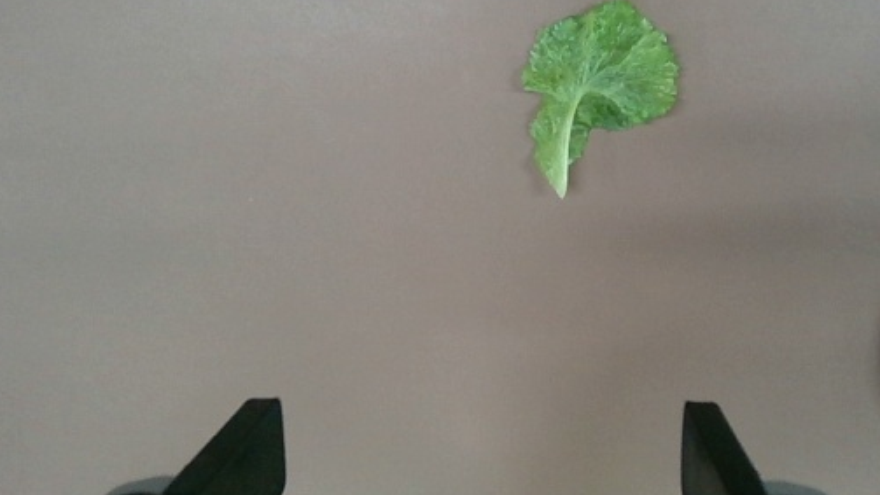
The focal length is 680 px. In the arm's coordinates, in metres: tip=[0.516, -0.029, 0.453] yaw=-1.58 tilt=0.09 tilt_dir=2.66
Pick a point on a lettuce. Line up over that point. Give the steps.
Lettuce: at (602, 70)
Spot straight below the gripper: (534, 168)
Gap right in the picture ≈ 0.059 m
Gap up in the picture ≈ 0.087 m
Picture right, in the arm's axes = (cos(yaw), sin(yaw)) = (cos(-1.58), sin(-1.58)) = (-0.009, -1.000)
Picture up, in the arm's axes = (-sin(yaw), cos(yaw)) = (1.000, -0.009)
Move = gap right × picture right + gap up × picture up = 0.059 × (-0.009, -1.000) + 0.087 × (1.000, -0.009) = (0.086, -0.060) m
Goal = tip + move = (0.516, -0.029) + (0.086, -0.060) = (0.602, -0.089) m
Length of the move = √(0.086² + (-0.060)²) = 0.105 m
Lined up before the move (within 0.02 m)? 0.105 ≥ 0.02, so no
